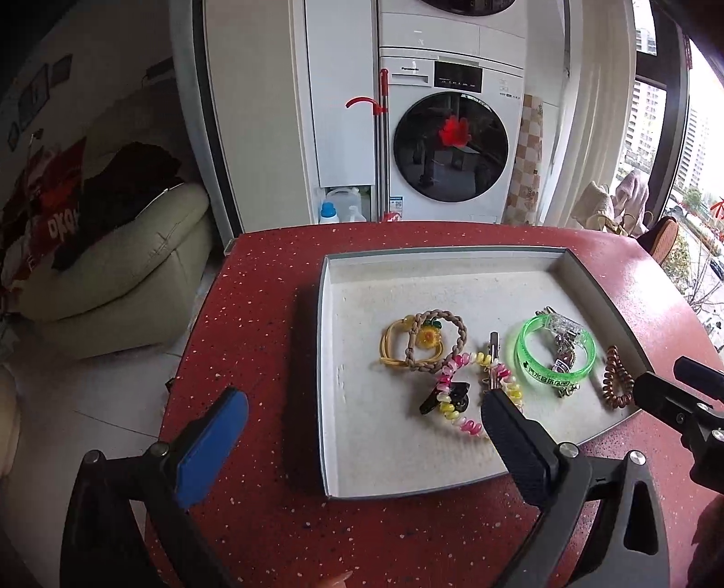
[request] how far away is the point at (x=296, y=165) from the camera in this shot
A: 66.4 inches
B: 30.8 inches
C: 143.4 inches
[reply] B: 30.8 inches
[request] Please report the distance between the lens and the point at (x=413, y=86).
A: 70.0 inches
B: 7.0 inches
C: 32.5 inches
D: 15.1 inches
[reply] C: 32.5 inches
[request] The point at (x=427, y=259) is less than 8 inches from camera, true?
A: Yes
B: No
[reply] B: No
